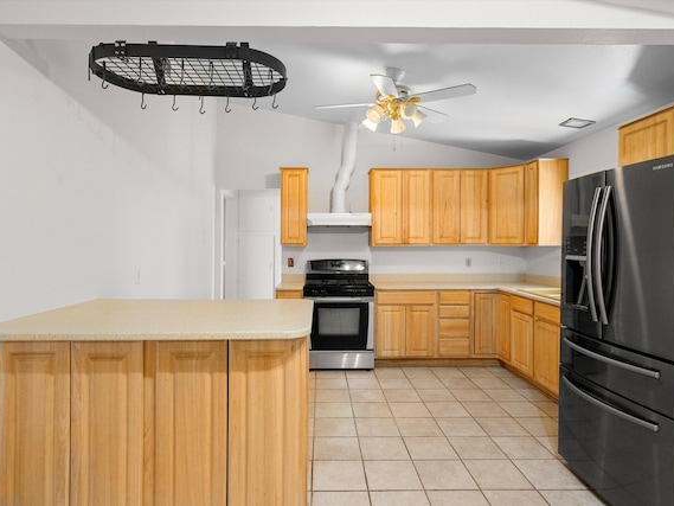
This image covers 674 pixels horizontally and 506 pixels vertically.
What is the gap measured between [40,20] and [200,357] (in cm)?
141

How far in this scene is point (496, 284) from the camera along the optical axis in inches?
195

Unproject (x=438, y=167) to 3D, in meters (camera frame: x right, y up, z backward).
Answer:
(1.19, 1.00, -5.23)

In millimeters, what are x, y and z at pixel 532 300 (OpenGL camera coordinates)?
(1738, -422, -3987)

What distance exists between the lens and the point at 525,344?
411 centimetres

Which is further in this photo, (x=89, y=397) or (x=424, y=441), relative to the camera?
(x=424, y=441)

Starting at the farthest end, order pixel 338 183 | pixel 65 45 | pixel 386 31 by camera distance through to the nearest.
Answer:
pixel 338 183, pixel 65 45, pixel 386 31

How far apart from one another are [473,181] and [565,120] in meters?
1.26

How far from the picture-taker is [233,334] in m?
1.72

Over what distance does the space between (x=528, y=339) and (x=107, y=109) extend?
3775 millimetres

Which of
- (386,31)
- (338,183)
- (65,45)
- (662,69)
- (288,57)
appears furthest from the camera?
(338,183)

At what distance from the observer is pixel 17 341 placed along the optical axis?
5.55 feet

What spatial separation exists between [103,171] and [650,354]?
9.67 feet

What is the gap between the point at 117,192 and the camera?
2755 millimetres

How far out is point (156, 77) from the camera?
2083 mm

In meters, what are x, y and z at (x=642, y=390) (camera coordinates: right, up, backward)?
(1.36, -0.61, -2.01)

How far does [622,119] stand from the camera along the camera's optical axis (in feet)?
11.9

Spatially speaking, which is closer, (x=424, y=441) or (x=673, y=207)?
(x=673, y=207)

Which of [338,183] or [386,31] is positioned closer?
[386,31]

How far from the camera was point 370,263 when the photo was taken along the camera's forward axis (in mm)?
5268

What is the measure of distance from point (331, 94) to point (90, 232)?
8.43ft

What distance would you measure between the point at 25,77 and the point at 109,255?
1.10 meters

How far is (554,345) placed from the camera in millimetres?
3583
